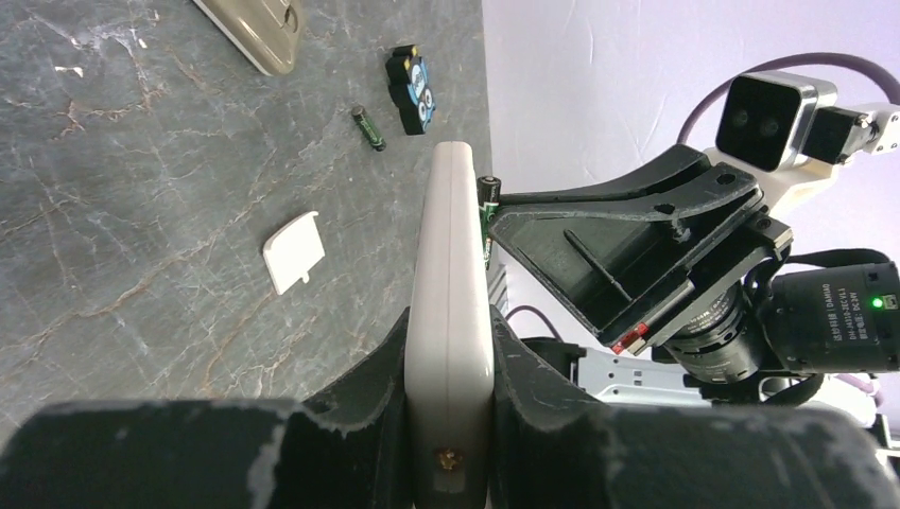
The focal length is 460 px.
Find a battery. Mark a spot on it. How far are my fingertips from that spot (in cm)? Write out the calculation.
Where the fingertips would meet: at (451, 313), depth ≈ 14.9 cm
Battery: at (361, 117), depth ≈ 34.5 cm
Forward = object depth − fingertip depth = 34.5 − 14.9 = 19.6 cm
Right of the fingertips ≈ -7.0 cm
Down from the fingertips ≈ -12.3 cm
Distance = √(forward² + right² + down²) = √(19.6² + (-7.0)² + (-12.3)²) = 24.2 cm
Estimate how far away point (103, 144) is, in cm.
17.2
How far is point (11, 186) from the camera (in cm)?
14.6
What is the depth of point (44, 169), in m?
0.15
